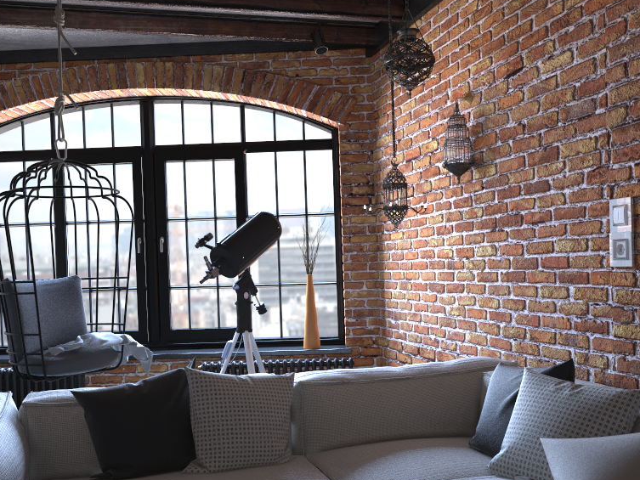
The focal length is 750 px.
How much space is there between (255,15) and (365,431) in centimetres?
296

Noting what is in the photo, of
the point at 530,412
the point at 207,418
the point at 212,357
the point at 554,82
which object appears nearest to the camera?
the point at 530,412

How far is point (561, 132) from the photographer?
321cm

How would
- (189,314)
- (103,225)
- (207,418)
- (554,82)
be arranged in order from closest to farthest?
1. (207,418)
2. (554,82)
3. (189,314)
4. (103,225)

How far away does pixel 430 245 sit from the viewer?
450 centimetres

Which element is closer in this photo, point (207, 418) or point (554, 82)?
point (207, 418)

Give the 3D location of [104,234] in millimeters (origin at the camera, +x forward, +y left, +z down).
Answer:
(42145, 12082, -324)

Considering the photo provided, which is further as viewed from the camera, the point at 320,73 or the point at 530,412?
the point at 320,73

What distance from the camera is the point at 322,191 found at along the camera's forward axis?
43412 millimetres

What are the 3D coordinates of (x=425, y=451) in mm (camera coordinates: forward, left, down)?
(2737, -387, 777)

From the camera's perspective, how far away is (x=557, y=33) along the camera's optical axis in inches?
128

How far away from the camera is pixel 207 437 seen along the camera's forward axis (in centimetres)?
264

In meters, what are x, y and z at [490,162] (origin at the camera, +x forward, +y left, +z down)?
(3.80, -0.85, -0.39)

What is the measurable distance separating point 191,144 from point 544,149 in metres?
3.09

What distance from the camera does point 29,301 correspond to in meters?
4.00

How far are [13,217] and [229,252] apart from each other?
130 ft

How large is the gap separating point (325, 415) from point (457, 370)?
2.08 feet

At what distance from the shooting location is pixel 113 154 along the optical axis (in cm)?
571

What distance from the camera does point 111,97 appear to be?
5657mm

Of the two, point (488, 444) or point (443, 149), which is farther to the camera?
point (443, 149)

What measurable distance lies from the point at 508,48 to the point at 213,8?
1.74 m

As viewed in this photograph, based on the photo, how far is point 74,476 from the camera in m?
2.74

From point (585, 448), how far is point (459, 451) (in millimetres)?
703
